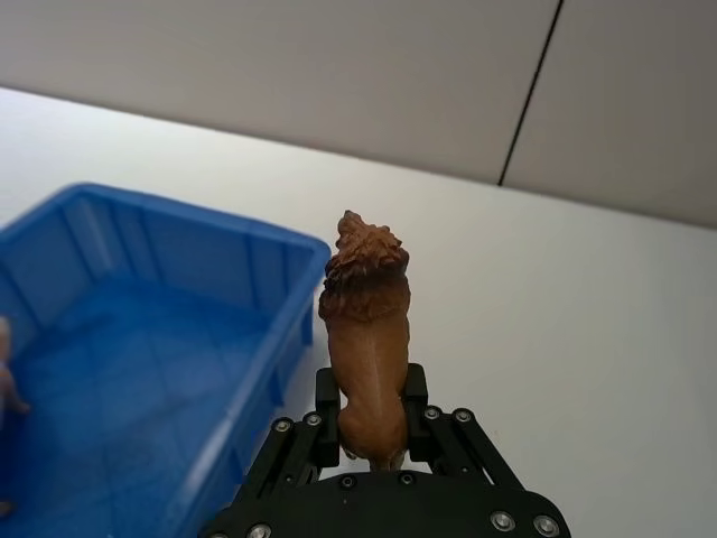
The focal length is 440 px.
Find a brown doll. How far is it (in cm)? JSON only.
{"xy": [364, 302], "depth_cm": 15.6}
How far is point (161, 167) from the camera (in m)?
0.44
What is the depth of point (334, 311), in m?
0.16
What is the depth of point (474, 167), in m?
0.47
